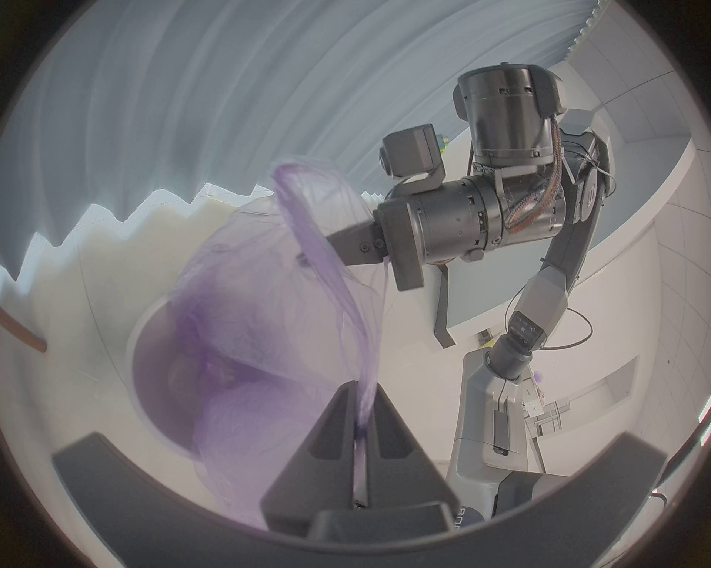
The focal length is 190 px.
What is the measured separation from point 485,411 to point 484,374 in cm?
7.8

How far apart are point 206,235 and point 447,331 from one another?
1297 millimetres

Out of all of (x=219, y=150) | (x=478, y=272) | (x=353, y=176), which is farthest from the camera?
(x=478, y=272)

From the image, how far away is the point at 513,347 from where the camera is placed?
0.952ft

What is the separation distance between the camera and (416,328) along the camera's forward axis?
41.69 inches

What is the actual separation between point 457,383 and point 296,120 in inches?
62.15

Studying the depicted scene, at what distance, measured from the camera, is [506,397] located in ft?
0.91

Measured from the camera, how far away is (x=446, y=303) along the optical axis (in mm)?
1422

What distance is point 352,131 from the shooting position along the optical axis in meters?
0.72

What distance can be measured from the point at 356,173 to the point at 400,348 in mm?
1022

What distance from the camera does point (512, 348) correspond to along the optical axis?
290 mm

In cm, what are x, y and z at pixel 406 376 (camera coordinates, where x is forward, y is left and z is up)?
(78.5, -22.7, -41.0)

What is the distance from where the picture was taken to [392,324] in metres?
0.92

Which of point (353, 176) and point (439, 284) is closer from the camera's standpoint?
point (353, 176)

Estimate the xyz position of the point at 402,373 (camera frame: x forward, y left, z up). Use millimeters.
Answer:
(784, -210, -392)

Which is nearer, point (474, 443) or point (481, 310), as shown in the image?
point (474, 443)

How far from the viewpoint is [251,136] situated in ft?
1.48

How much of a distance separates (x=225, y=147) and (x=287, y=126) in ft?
0.68

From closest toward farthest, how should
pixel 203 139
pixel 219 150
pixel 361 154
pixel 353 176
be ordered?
pixel 203 139, pixel 219 150, pixel 361 154, pixel 353 176

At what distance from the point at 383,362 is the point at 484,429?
20.53 inches

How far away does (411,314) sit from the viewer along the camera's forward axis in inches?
43.21

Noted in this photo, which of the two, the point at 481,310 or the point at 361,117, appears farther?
the point at 481,310

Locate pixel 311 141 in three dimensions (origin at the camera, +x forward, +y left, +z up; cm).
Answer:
(61.0, 16.4, 53.8)
